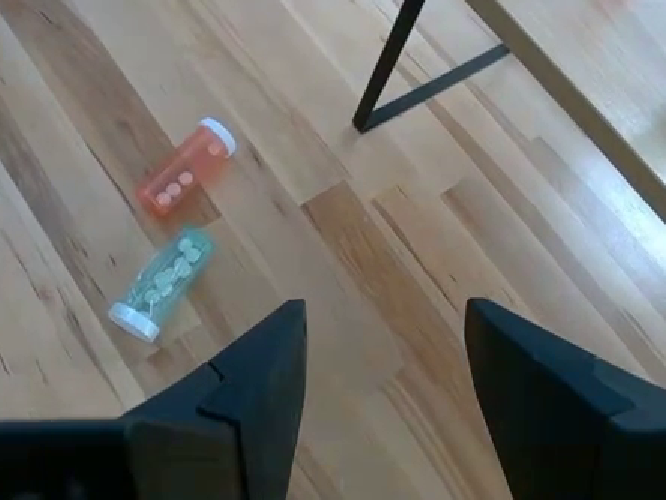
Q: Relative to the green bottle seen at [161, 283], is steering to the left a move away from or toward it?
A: toward
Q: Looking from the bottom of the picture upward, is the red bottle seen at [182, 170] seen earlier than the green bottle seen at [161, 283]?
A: no
